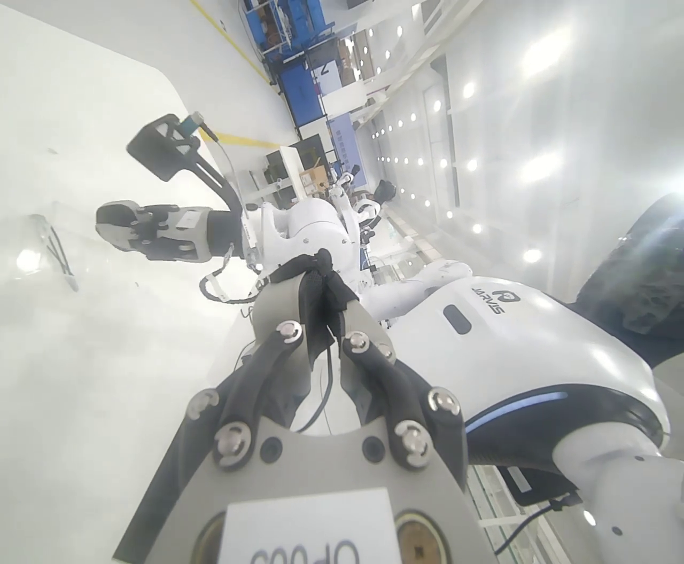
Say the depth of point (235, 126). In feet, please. 8.9 feet or so.
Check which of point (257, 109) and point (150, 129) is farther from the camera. point (257, 109)
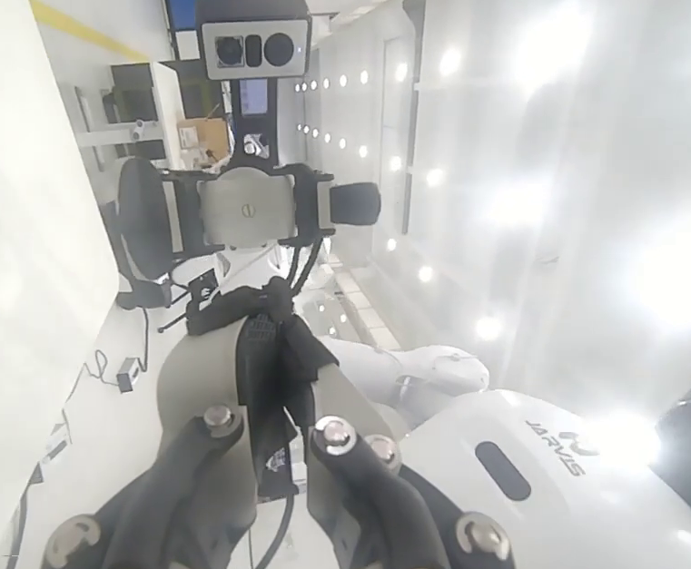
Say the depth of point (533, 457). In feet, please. 1.3 feet or so.
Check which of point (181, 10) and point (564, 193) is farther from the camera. point (181, 10)
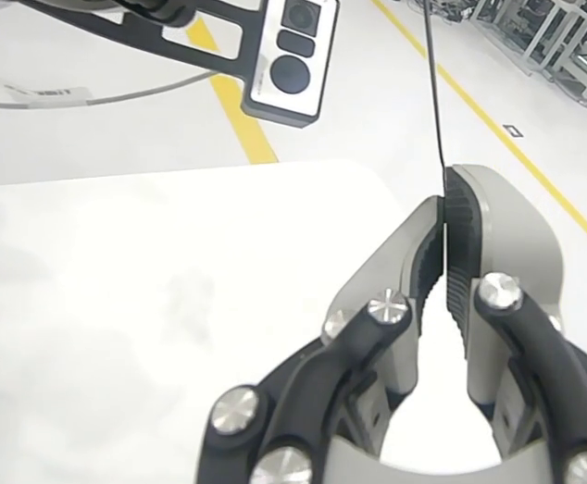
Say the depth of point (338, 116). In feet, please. 6.3 feet or so.
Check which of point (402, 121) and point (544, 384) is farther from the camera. point (402, 121)
